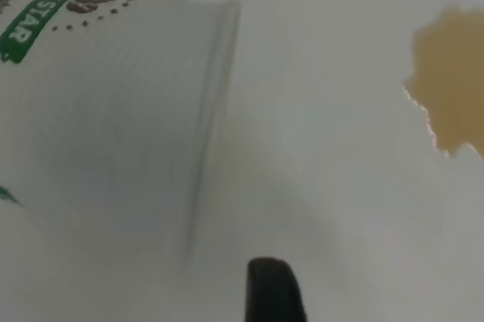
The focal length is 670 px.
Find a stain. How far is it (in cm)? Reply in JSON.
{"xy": [460, 81], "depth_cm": 30.9}
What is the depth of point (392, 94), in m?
0.311
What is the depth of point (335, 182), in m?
0.310
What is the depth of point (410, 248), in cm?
30.9
